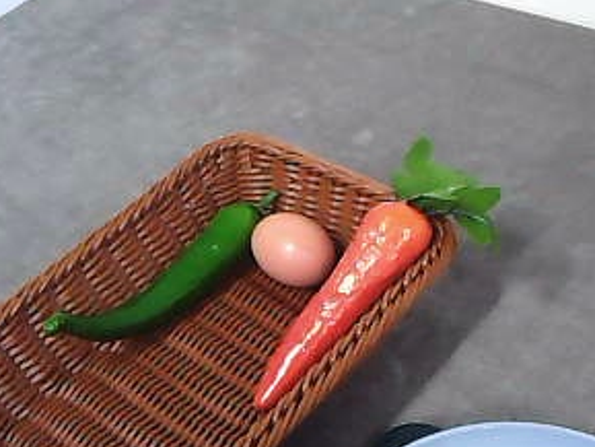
- Guess how far the pinkish egg @ (293, 248) is from the lens. No need to be exact.
- 549 mm
- Which is the far one, the spot at (437, 25) or the green pepper @ (169, 285)?
- The spot at (437, 25)
- The spot at (200, 235) and the spot at (50, 99): which is further from the camera?
- The spot at (50, 99)
- I'm trying to figure out if the spot at (161, 252) or the red-orange carrot @ (340, 297) is closer to the camera. Which?
- The red-orange carrot @ (340, 297)
- Give the 3D distance separating the pinkish egg @ (293, 248) and the red-orange carrot @ (340, 297). No need to be exact.
- 66 mm
- At what distance from the camera does the brown wicker basket @ (54, 435) appear? No need to be exact.
- 521 mm
- How far are the spot at (243, 289) and the brown wicker basket @ (54, 435) from each other? No need to be exact.
- 143 mm
